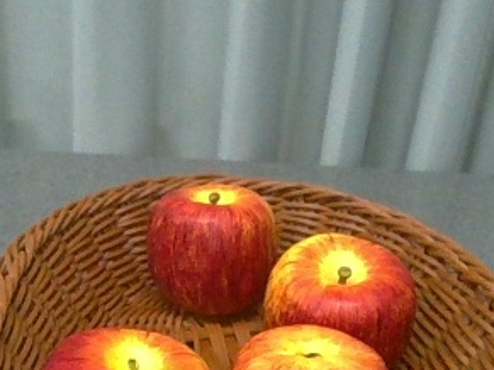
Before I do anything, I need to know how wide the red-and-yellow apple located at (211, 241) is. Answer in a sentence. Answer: In reality, the red-and-yellow apple located at (211, 241) is 67 mm wide.
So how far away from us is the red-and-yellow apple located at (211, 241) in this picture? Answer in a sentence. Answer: The scene depth at the red-and-yellow apple located at (211, 241) is 341 mm.
